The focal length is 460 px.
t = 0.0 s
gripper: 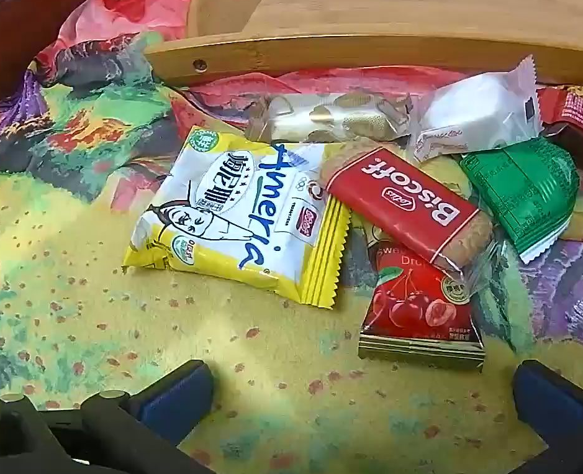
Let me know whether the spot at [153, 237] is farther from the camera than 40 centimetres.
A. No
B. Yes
A
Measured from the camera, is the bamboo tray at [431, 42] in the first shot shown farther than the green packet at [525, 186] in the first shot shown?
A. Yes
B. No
A
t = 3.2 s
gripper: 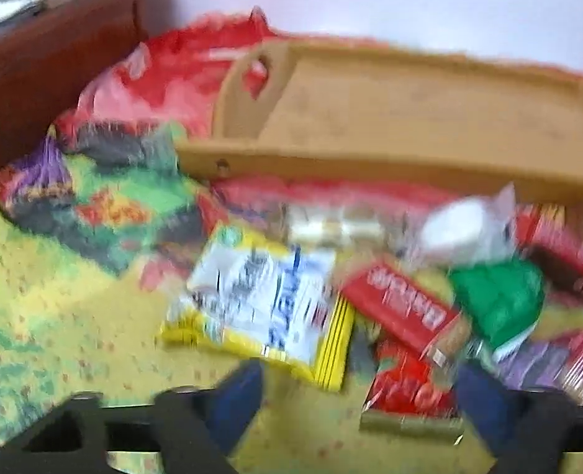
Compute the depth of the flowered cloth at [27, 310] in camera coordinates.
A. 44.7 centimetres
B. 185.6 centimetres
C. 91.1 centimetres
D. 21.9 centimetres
D
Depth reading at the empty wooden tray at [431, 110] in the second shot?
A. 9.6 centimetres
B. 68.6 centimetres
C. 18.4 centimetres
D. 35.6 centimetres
D
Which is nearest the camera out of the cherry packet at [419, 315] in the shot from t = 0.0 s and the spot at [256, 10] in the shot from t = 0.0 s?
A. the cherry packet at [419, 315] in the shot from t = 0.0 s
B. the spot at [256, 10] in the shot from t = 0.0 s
A
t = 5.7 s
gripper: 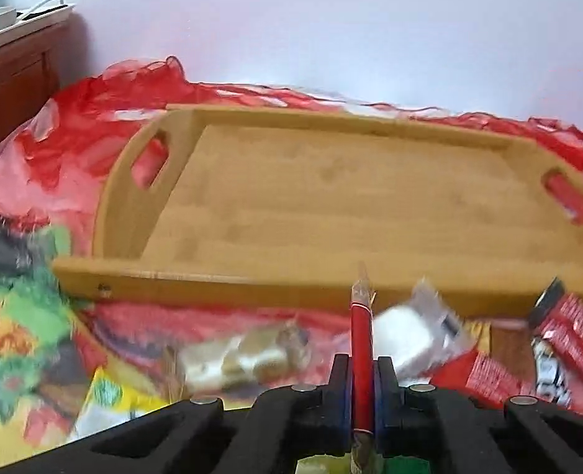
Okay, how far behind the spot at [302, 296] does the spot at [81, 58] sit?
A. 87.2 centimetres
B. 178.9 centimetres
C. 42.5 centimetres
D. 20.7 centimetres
C
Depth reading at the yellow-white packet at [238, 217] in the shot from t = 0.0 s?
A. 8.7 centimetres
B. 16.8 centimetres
B
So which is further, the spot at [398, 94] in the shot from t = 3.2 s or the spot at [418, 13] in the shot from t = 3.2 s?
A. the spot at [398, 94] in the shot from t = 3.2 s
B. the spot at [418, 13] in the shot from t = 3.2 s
B
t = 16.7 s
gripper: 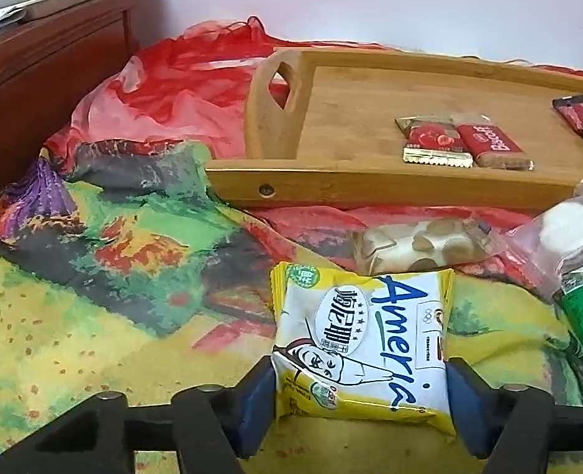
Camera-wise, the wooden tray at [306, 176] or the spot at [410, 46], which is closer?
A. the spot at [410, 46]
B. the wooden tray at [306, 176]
B
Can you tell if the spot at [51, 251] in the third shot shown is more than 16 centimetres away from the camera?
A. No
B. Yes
B
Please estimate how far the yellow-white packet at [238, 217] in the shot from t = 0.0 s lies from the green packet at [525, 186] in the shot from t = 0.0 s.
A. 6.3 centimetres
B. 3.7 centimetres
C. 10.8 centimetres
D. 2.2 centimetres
C
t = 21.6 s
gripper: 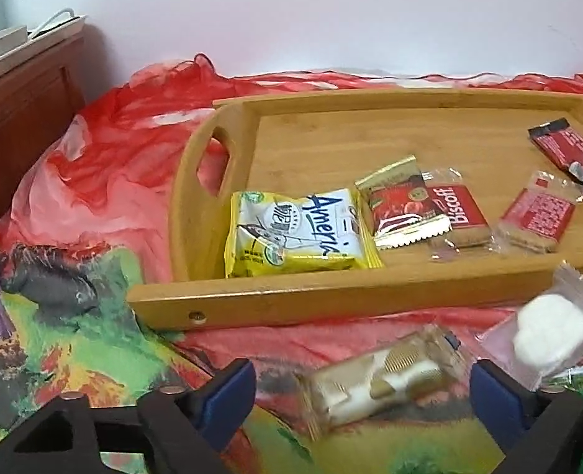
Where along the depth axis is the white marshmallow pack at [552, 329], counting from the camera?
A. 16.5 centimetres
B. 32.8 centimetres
A
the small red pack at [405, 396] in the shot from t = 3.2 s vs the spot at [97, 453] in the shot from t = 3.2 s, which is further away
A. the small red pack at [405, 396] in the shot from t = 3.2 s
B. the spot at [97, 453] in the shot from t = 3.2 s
A
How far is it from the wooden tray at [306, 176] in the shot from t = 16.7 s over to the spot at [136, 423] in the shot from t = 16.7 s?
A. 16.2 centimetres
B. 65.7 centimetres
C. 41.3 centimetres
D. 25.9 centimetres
A
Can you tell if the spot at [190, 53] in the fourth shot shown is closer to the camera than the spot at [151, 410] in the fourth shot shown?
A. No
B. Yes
A
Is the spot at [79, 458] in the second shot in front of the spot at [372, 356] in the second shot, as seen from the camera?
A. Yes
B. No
A
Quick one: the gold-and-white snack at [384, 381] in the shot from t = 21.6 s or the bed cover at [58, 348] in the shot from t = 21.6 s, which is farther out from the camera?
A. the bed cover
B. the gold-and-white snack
A
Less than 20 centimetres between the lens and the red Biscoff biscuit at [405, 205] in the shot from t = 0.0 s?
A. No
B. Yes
B
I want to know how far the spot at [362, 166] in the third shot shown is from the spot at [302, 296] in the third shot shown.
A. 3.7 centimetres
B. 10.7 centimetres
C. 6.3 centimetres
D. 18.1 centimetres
D
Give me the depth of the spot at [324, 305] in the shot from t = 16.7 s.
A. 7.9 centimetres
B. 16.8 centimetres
B
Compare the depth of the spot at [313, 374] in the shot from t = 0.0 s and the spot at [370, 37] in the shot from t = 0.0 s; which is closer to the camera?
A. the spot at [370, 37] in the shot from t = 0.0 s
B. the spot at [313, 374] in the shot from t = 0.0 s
B
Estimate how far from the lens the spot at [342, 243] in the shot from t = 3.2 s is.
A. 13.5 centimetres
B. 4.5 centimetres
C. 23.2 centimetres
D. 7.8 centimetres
C
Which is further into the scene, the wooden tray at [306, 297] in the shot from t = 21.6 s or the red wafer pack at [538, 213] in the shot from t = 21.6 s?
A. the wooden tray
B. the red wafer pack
B
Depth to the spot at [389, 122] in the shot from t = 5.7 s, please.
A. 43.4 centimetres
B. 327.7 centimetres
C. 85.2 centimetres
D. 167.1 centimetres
A
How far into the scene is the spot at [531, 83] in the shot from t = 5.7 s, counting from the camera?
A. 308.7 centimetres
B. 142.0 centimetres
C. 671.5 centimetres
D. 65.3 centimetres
D
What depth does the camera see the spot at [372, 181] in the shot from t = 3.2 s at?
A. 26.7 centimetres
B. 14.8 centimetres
A
